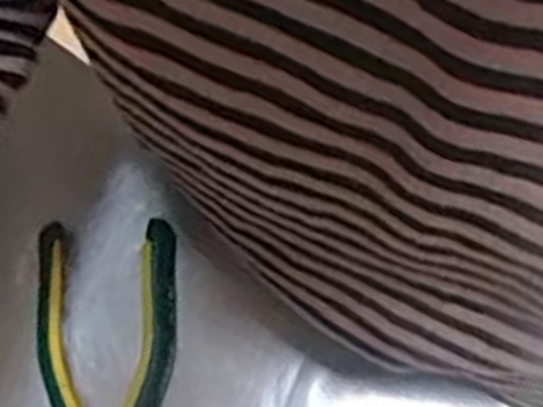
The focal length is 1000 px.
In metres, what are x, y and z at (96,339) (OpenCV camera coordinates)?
(-0.093, 0.073, 0.542)

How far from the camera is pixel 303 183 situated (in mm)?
306

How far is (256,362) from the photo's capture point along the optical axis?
0.53 metres

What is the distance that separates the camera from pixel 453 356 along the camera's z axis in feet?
1.16

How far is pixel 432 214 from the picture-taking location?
27.9 centimetres

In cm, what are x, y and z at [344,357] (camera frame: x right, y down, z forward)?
(3.9, 8.3, 52.9)

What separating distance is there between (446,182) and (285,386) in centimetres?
28.4

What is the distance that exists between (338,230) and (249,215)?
0.04 m

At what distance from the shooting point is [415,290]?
0.33m

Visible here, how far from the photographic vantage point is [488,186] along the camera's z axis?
0.26 meters

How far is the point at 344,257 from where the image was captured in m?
0.34

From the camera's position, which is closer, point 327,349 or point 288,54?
point 288,54

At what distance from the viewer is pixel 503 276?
0.29 meters

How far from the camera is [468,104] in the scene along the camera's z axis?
24.6 centimetres

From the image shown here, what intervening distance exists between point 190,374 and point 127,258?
7.1 cm

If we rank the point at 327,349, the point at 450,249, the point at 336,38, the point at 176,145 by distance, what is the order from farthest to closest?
the point at 327,349
the point at 176,145
the point at 450,249
the point at 336,38

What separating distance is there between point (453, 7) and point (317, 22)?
0.132ft

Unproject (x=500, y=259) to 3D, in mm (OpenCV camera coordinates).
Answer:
(66, 16, 280)

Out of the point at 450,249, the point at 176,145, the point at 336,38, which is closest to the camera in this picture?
the point at 336,38

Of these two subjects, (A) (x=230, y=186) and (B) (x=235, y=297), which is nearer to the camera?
(A) (x=230, y=186)

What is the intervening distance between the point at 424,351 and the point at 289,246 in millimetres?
64

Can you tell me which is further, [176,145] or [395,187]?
[176,145]

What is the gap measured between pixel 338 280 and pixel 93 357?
0.22 metres
